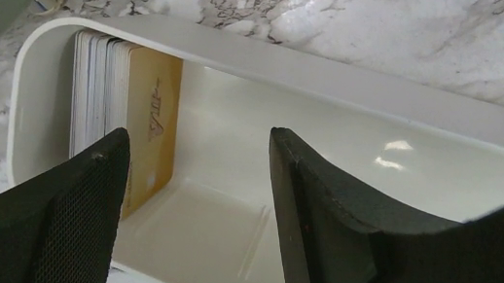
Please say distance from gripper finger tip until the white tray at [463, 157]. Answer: roughly 5.4 in
